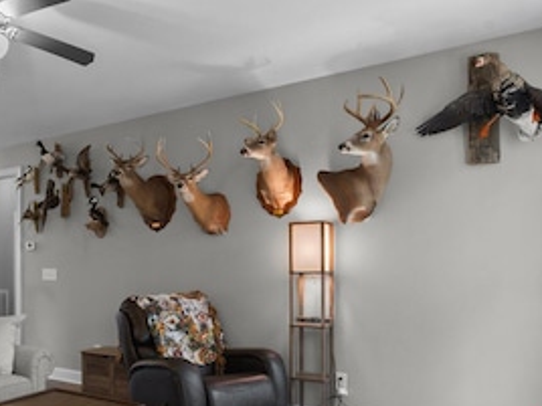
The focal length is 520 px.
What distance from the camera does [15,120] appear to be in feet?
14.6

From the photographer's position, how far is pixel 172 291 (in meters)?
4.30

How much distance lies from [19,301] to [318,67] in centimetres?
356

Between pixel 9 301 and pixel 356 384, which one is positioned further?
pixel 9 301

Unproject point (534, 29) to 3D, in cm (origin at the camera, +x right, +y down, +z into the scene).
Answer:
(140, -93, 362)

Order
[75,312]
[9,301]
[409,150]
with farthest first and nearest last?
1. [9,301]
2. [75,312]
3. [409,150]

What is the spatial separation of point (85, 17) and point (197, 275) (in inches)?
84.1

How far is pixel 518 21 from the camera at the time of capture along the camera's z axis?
350cm

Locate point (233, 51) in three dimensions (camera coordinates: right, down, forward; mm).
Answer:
(-283, -933, 3513)

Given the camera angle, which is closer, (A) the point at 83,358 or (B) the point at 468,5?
(B) the point at 468,5

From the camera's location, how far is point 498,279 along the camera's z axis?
11.4ft

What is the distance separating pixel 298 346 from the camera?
12.5 feet

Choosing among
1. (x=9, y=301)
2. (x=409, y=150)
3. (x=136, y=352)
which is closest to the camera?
(x=136, y=352)

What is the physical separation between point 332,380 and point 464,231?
1.24 m

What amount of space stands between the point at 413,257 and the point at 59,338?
3245 millimetres

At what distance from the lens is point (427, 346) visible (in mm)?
3544

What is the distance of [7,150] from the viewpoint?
17.0 ft

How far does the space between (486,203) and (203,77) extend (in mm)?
1992

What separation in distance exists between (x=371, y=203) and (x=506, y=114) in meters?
0.83

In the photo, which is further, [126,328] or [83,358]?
[83,358]

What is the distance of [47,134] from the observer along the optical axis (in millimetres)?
4890

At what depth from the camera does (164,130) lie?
4.49 metres

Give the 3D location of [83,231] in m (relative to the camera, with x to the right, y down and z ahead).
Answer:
(-1.79, 0.26, 4.71)
